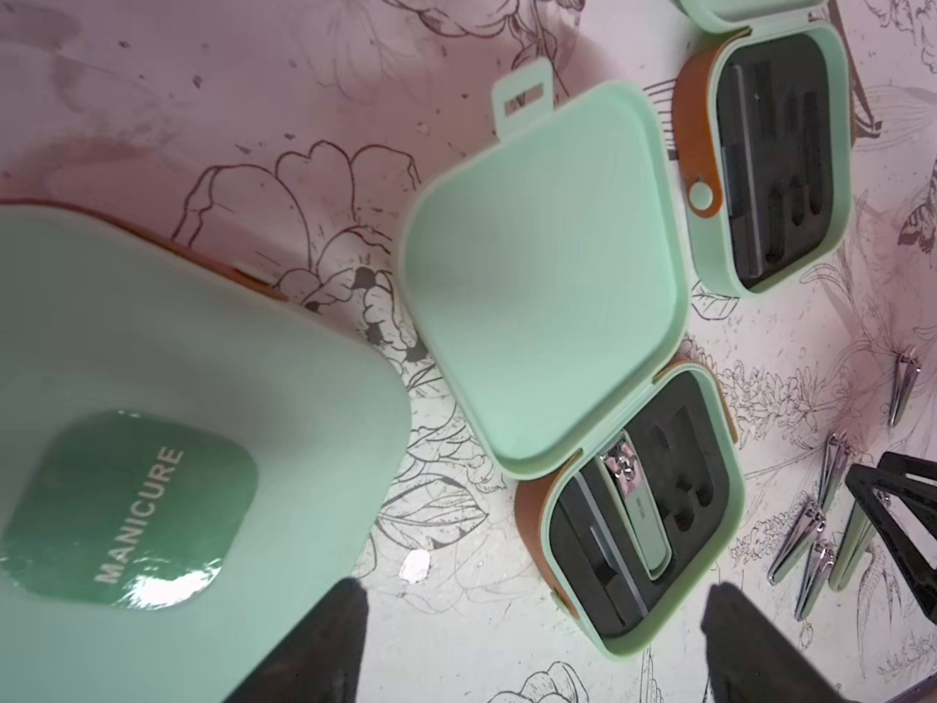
What would it take, sideways and vertically, for the arm to point at the case at [763, 92]? It needs 101 mm right and 85 mm up.
how should u move the fingers to reach the lid at [541, 266] (side, height, depth) I'd say 1 mm right, 36 mm up and 92 mm forward.
From the fingertips, how far forward (along the gripper axis) is the case at [763, 92]? 175 mm along the approach axis.
